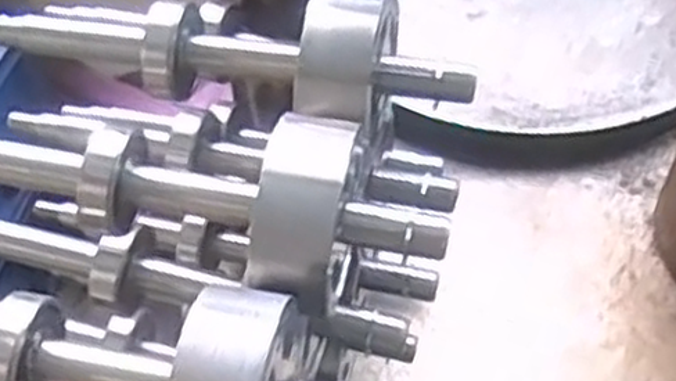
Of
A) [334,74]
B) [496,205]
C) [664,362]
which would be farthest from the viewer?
[496,205]

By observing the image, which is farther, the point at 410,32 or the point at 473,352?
the point at 410,32

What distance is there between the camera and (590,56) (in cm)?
53.6

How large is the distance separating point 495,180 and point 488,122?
0.030 meters

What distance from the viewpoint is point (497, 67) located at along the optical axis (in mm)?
530

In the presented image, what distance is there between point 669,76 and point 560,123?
65 mm

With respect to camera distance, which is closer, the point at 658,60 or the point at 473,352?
the point at 473,352

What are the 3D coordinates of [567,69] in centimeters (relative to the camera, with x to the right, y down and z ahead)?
(11.8, -6.2, 52.9)

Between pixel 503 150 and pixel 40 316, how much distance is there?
0.315 meters

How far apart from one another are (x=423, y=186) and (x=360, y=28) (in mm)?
73

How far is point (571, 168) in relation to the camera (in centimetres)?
51.4

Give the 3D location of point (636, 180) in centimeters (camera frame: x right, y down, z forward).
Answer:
(14.7, -0.5, 50.9)

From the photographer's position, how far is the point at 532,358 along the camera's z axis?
0.456 meters

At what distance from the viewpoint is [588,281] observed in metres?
0.478

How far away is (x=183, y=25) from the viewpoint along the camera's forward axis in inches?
11.93

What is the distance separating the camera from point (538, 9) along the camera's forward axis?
0.557 m

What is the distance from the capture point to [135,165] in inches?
10.93

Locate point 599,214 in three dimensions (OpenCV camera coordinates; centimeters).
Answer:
(12.6, 1.1, 49.9)

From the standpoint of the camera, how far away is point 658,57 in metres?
0.531

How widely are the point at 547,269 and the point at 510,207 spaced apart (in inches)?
1.47

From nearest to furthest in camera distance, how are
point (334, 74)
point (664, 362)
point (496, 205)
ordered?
point (334, 74) < point (664, 362) < point (496, 205)

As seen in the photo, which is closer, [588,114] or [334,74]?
[334,74]

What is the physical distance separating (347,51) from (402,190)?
6.7 cm
